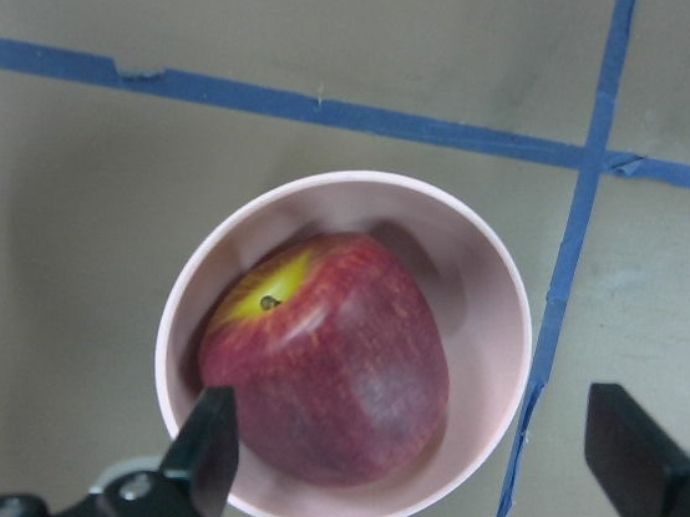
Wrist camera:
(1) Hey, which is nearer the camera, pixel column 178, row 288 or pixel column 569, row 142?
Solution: Pixel column 178, row 288
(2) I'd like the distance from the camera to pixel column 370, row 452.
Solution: 18.4 centimeters
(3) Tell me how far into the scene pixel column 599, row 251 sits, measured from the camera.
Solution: 24.9 centimeters
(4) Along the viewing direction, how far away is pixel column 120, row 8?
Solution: 19.8 centimeters
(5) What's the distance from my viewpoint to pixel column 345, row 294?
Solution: 17.7 centimeters
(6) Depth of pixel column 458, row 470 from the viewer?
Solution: 19.9 centimeters
